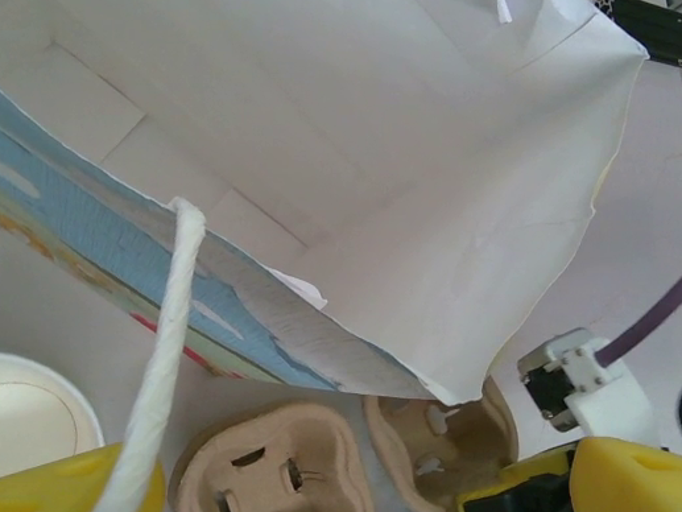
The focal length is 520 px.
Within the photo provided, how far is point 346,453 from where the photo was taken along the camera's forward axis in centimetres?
29.8

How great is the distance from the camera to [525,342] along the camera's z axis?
450mm

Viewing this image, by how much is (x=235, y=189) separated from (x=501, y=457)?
0.854 ft

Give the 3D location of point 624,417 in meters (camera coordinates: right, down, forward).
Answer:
(0.133, 0.076, 0.235)

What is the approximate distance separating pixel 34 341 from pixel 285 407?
5.85 inches

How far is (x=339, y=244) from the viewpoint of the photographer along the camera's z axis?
1.060 ft

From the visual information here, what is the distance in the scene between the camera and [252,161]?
328 mm

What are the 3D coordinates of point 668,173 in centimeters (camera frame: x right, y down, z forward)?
(38.0, -9.6, 58.9)

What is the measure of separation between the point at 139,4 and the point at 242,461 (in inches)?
10.13

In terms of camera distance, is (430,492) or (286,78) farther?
(430,492)

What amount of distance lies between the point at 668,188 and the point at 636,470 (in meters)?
0.619

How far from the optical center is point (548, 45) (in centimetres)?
15.4

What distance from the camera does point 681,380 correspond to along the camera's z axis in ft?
1.745

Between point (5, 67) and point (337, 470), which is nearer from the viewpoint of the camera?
point (337, 470)

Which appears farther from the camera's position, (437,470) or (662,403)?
(662,403)

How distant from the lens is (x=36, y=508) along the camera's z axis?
70 millimetres

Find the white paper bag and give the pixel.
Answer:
(397, 155)

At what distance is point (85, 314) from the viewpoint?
0.311m
